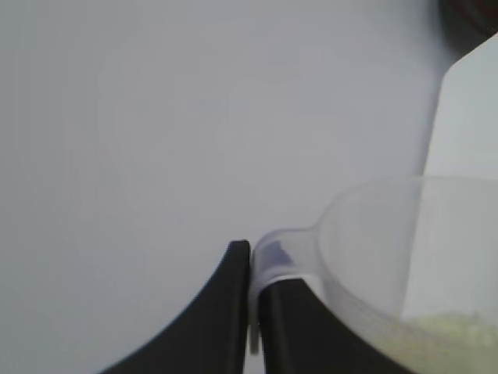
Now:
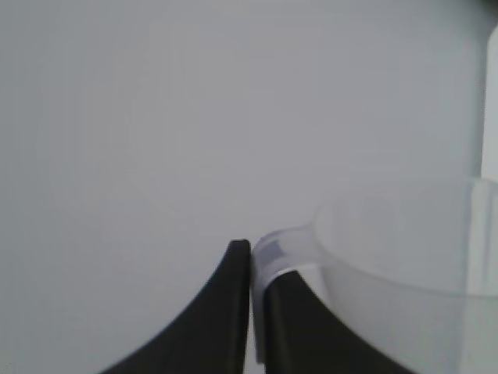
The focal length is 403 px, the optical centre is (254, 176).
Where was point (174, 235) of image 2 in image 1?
[139, 212]
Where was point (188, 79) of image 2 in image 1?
[165, 63]
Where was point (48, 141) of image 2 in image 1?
[17, 105]
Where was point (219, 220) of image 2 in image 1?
[184, 201]
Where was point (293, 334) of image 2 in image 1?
on the gripper
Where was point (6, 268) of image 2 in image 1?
out of view
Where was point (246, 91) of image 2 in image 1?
[220, 83]
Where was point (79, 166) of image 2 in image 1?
[47, 134]
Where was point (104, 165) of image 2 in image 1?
[73, 136]
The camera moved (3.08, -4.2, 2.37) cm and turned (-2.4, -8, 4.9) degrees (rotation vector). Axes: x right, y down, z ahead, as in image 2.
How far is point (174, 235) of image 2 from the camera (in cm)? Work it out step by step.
Same point in image 1: (139, 212)
Lens distortion: small
Corrected for the turn = (139, 212) rotated by (2.4, 8, -4.9) degrees = (201, 201)
Disparity in y = 201 - 235 = -34 px
Pixels from centre = 201 - 176 = 25 px
Depth = (focal length * move down - pixels from centre * move ahead) / disparity = (403 * (-4.2) - 25 * 2.37) / (-34) = (-1692.6 - 59.25) / (-34) = -1751.85 / (-34) = 51.5 cm
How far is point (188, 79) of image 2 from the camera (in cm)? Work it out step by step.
Same point in image 1: (165, 63)
Lens distortion: small
Corrected for the turn = (165, 63) rotated by (2.4, 8, -4.9) degrees = (212, 53)
Disparity in y = 53 - 79 = -26 px
Pixels from centre = 53 - 176 = -123 px
Depth = (focal length * move down - pixels from centre * move ahead) / disparity = (403 * (-4.2) - (-123) * 2.37) / (-26) = (-1692.6 - (-291.51)) / (-26) = -1401.09 / (-26) = 53.9 cm
